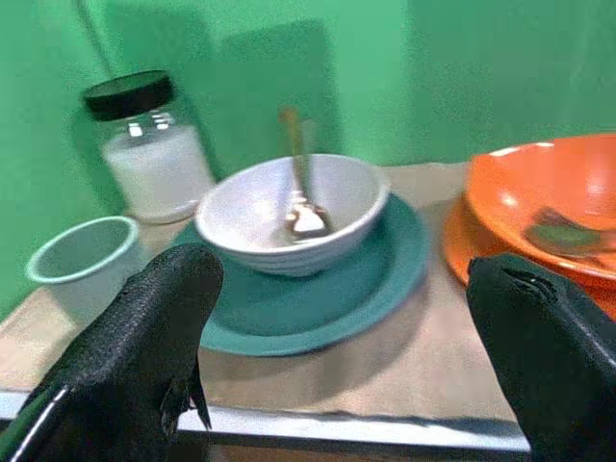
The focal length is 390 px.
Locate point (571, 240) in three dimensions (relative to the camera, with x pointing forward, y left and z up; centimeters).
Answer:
(28.6, -18.8, -0.7)

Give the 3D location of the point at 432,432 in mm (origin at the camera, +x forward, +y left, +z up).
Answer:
(211, -65, -108)

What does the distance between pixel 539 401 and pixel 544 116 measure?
410 mm

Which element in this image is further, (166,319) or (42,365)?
(42,365)

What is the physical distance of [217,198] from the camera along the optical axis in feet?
1.104

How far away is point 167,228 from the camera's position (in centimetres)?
43.6

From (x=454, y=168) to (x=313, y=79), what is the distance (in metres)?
0.181

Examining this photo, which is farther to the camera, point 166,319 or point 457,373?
point 457,373

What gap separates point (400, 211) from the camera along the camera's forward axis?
32.8 cm

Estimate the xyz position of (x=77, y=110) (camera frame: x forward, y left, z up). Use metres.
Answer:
(0.415, 0.247, 0.127)

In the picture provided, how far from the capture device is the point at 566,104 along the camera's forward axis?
39.1cm

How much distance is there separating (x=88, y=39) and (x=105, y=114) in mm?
113

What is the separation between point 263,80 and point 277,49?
36 mm

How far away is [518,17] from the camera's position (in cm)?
35.7

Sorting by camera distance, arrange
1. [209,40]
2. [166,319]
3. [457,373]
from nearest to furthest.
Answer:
1. [166,319]
2. [457,373]
3. [209,40]

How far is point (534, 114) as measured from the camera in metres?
0.401

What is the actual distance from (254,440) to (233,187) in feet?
0.675

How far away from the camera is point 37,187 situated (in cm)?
37.5

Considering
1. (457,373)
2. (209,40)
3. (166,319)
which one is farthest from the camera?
(209,40)

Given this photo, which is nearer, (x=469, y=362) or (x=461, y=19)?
(x=469, y=362)

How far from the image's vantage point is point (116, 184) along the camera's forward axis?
0.463 m

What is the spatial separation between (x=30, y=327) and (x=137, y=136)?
199 mm

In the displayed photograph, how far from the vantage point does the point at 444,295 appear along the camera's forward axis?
0.914ft
